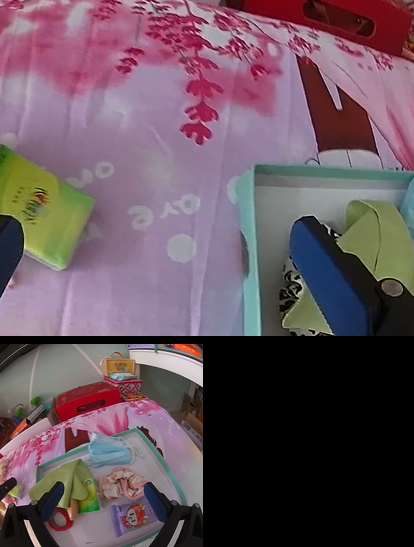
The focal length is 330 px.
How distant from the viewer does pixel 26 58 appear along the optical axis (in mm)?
218

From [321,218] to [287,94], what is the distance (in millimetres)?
118

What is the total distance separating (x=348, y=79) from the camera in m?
0.33

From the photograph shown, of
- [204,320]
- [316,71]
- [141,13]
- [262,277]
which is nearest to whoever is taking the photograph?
[204,320]

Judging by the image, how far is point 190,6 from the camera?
0.31m

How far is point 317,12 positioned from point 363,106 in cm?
18.7

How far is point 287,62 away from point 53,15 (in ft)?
0.75

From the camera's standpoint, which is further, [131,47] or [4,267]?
[131,47]

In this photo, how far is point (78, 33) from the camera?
0.25m

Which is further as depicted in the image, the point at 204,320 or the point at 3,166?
the point at 204,320

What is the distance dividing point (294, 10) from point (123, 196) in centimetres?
36.0

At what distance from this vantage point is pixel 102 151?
209mm

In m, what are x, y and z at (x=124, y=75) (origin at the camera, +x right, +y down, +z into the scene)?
(-0.063, -0.072, 0.241)

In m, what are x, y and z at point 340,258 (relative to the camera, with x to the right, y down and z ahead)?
(0.041, 0.028, 0.091)

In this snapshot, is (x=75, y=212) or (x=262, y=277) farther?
(x=262, y=277)

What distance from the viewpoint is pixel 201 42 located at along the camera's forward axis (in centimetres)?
28.3

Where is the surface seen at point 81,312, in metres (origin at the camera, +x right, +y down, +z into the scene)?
(-0.066, 0.083, 0.160)

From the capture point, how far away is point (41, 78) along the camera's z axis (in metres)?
0.22

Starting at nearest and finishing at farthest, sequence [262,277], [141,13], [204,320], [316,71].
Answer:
[204,320] → [262,277] → [141,13] → [316,71]

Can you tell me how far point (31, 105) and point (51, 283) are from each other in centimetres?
12.4

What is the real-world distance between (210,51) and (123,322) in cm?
22.9

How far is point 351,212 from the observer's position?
0.24m

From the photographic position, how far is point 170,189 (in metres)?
0.21
